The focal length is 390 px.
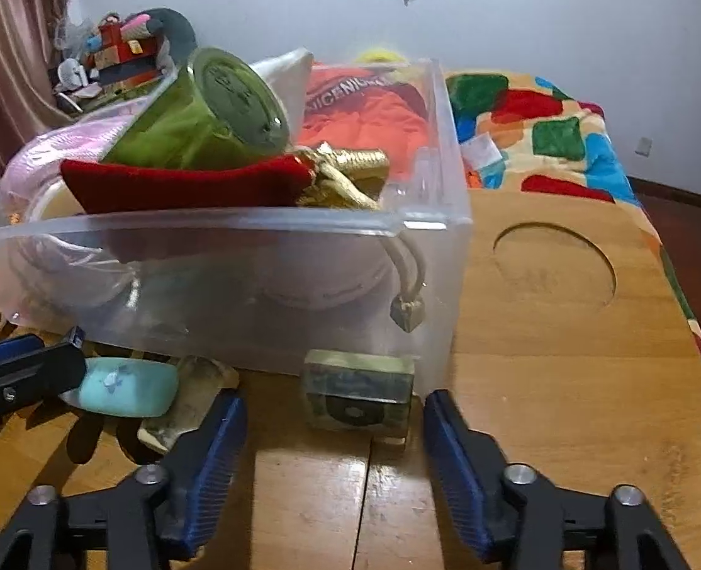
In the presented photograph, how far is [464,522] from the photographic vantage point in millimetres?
72

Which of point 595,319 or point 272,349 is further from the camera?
point 595,319

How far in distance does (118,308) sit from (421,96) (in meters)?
0.184

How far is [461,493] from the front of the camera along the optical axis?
7.7 centimetres

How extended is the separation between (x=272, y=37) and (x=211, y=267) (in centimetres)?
182.4

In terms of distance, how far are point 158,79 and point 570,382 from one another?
6.290ft

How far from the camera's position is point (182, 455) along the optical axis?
7.8 cm

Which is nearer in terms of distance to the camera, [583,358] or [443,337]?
[443,337]

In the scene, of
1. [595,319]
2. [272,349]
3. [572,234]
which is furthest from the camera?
[572,234]

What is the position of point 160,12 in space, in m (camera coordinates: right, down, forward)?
(-0.869, -1.304, 1.342)

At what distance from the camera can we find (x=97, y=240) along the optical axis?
0.325 ft

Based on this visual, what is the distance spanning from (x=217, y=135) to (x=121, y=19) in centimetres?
225.9

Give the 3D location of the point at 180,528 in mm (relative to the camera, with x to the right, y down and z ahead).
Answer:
(-32, 46, 59)

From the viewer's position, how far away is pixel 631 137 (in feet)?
4.678

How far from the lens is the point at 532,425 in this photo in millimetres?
120

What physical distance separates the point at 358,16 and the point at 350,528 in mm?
1779

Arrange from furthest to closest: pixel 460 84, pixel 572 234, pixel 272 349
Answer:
1. pixel 460 84
2. pixel 572 234
3. pixel 272 349

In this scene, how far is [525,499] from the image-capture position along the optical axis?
0.064m

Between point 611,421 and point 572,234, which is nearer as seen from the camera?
point 611,421

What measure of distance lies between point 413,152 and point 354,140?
3.6 cm

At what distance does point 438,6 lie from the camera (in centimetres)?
129.0

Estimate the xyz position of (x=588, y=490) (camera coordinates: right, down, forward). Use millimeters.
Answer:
(81, 67, 99)

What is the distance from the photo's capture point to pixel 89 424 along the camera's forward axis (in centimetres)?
12.9
